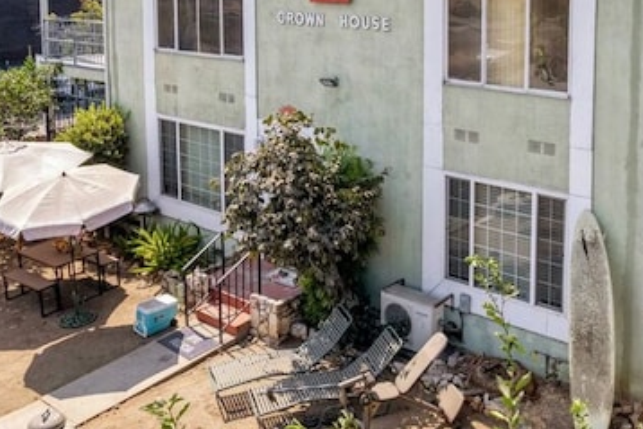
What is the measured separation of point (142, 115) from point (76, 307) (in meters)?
4.62

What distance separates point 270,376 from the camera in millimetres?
13623

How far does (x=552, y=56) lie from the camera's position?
1268 centimetres

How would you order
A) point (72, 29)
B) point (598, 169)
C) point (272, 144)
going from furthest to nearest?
point (72, 29), point (272, 144), point (598, 169)

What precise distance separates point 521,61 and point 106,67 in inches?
419

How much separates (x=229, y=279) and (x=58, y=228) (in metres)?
3.25

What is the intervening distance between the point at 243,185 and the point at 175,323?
10.1 ft

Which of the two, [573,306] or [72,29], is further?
[72,29]

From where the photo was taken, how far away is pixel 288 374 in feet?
44.9

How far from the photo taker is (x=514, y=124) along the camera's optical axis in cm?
1311

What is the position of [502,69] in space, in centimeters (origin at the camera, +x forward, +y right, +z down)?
(1328, 260, -210)

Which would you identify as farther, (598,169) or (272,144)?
(272,144)

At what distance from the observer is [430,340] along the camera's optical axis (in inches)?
525

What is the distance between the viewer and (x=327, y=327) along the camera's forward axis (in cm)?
1447

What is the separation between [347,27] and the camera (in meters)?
15.2

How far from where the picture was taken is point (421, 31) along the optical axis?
14048mm

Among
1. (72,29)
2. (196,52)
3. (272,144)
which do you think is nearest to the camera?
(272,144)

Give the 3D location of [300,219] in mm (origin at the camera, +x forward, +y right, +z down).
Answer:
(14106, -306, 81)

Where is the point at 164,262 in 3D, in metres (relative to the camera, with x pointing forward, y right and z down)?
(17.90, -2.97, 0.92)

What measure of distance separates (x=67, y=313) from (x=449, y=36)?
8.38 metres

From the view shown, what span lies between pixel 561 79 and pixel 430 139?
7.72 ft

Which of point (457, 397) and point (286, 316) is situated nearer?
point (457, 397)

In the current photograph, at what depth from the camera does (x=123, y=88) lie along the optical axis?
20.1 m
